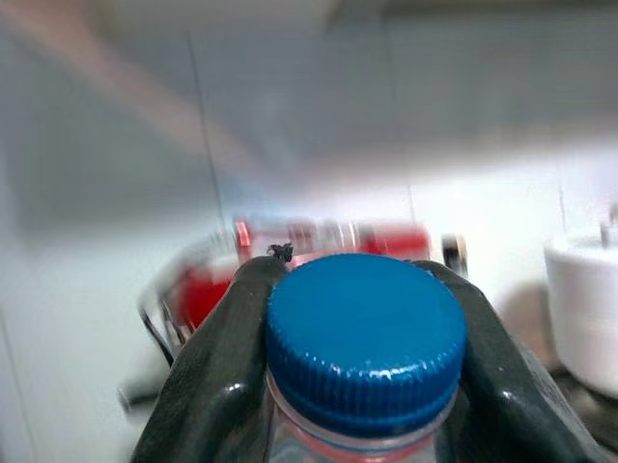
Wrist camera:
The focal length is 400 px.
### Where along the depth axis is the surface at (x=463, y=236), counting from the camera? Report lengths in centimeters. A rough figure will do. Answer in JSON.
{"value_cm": 63}

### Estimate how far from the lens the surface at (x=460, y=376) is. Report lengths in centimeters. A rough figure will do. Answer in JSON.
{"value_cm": 6}

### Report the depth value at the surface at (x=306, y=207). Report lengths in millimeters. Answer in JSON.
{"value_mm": 569}

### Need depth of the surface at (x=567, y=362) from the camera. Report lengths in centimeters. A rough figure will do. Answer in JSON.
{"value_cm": 50}

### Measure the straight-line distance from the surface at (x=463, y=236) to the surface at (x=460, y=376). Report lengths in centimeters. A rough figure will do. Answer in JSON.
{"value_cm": 62}

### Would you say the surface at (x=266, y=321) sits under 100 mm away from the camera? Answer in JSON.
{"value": true}

